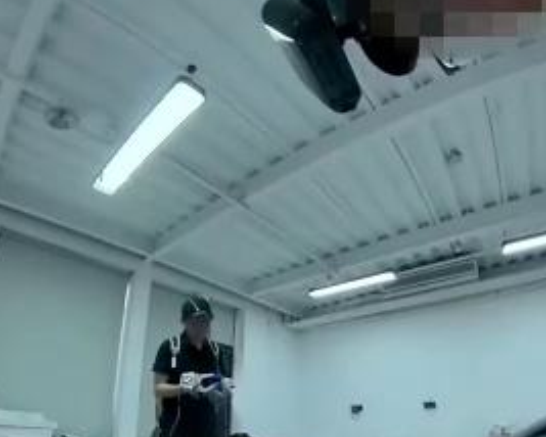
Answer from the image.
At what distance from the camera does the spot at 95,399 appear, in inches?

92.9 in

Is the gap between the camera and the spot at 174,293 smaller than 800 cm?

yes

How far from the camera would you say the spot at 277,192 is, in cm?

286.6 cm

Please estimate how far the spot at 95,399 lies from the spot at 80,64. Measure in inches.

113.5 in

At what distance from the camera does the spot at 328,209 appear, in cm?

309.2 cm

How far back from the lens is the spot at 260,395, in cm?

396.3 cm

